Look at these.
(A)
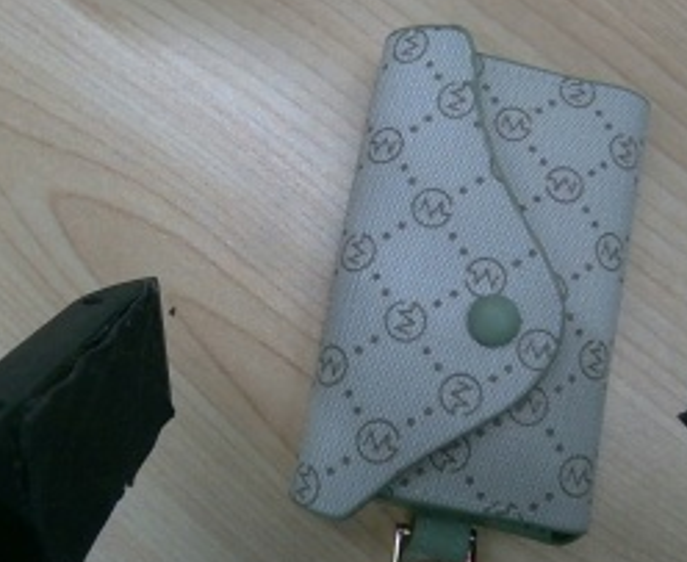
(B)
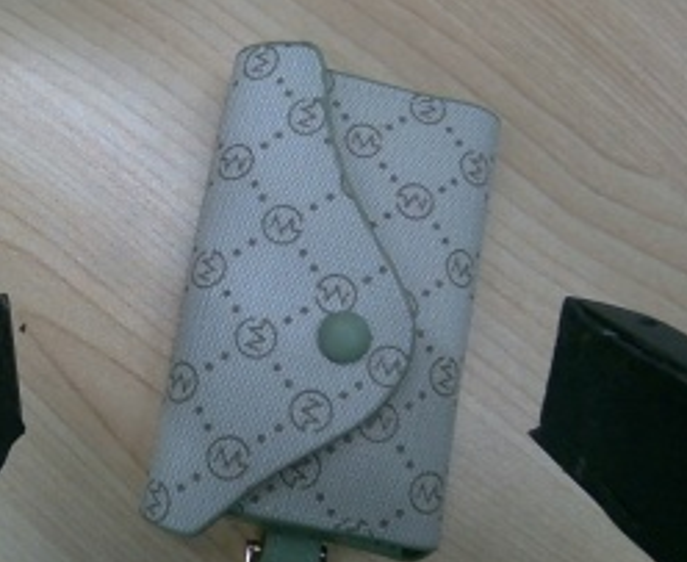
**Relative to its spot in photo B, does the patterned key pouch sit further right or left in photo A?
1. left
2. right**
2

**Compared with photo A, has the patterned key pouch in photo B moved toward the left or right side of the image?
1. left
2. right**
1

